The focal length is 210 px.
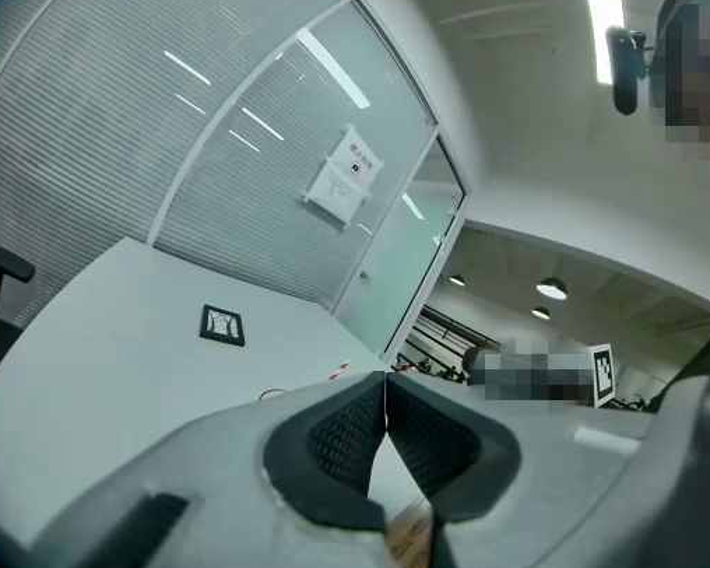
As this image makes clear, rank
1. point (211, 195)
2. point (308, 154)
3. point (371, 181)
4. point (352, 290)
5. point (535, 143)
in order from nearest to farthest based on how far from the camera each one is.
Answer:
point (211, 195) → point (308, 154) → point (371, 181) → point (352, 290) → point (535, 143)

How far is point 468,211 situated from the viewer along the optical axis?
2.088 meters

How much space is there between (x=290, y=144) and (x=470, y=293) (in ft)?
19.389

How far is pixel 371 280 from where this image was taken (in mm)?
1676

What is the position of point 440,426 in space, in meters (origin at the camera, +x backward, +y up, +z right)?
(-0.069, -0.056, 0.031)

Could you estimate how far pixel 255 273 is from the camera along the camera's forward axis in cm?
104.3

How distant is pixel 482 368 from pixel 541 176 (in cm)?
271.0

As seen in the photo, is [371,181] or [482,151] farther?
[482,151]

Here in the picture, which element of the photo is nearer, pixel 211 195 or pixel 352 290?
pixel 211 195

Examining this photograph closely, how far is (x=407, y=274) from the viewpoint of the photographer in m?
1.969

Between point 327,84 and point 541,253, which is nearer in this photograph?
point 327,84

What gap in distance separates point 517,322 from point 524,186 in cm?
471.4

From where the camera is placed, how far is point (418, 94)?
3.654 feet

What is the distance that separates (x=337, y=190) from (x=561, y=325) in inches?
262.47

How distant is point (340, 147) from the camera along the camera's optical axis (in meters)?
1.004

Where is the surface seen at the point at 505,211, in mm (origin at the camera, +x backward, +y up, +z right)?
(-1808, 758, 1574)

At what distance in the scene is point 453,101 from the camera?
130.2 cm

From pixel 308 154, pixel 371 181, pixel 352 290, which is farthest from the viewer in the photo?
pixel 352 290

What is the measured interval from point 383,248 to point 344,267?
0.401m

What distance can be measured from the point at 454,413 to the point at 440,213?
7.103 ft

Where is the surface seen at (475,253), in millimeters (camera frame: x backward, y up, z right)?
(-4946, 777, 3173)

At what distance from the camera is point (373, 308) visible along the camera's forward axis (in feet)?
6.131

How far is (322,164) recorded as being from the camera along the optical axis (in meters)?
1.005
